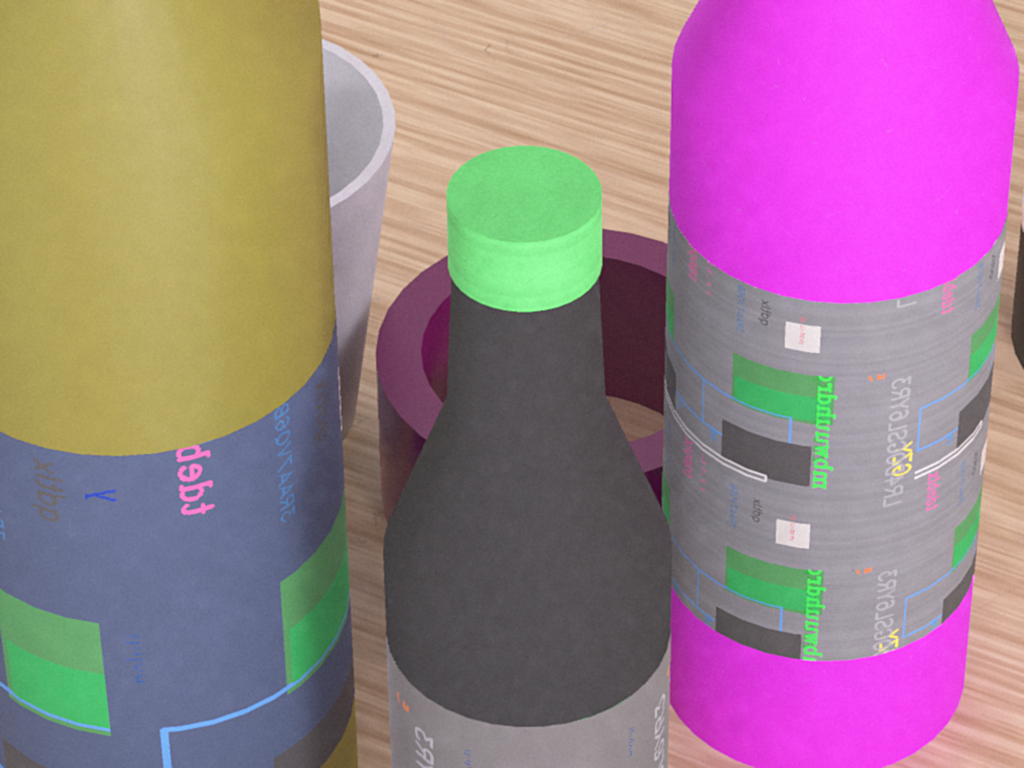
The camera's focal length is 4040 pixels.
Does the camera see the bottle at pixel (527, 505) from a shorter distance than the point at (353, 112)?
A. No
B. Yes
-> B
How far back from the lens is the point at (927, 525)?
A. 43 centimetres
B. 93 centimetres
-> B
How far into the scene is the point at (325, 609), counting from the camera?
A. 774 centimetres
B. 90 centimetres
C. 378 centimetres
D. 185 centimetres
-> B
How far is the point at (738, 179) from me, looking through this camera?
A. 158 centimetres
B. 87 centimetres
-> B
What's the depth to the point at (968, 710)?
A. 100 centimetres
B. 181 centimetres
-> A
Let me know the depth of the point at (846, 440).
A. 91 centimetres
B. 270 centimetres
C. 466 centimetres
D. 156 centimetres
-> A
